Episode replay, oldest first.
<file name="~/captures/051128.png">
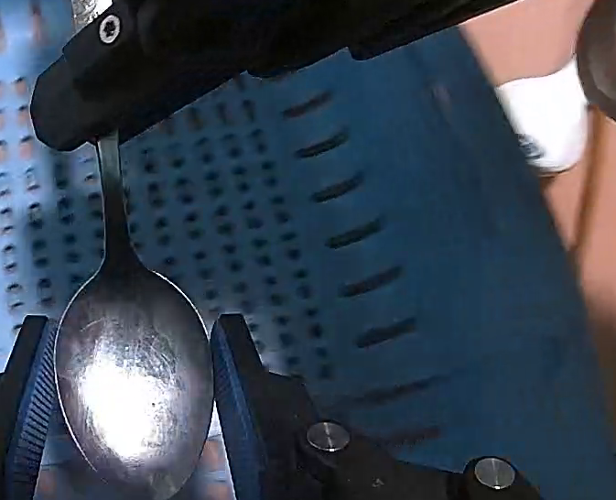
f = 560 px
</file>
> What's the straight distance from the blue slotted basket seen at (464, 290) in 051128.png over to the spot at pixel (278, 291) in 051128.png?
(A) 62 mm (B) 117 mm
A
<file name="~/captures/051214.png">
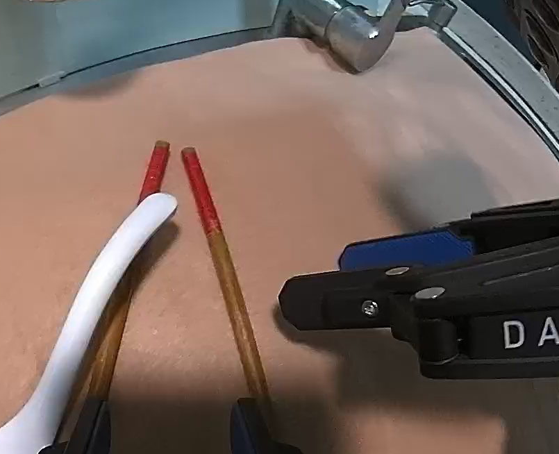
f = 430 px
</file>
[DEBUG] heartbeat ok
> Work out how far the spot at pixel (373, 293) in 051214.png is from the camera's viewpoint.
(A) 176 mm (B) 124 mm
B
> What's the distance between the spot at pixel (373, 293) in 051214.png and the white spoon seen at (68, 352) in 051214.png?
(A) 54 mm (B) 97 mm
B
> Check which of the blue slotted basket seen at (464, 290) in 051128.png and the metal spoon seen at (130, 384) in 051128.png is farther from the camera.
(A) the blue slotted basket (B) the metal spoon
A
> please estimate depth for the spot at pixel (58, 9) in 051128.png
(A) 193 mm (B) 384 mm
A
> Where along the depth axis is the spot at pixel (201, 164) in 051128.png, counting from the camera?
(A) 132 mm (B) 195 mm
B
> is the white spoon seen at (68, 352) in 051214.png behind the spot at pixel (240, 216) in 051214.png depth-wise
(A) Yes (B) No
B
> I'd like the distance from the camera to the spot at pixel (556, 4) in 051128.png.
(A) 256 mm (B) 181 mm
A
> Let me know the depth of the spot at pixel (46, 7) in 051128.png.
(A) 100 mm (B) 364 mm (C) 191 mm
C
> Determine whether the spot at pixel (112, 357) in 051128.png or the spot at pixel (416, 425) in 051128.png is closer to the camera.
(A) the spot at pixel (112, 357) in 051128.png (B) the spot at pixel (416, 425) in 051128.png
A
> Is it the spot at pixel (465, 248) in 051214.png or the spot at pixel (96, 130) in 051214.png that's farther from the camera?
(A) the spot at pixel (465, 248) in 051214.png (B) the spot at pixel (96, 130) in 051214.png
B
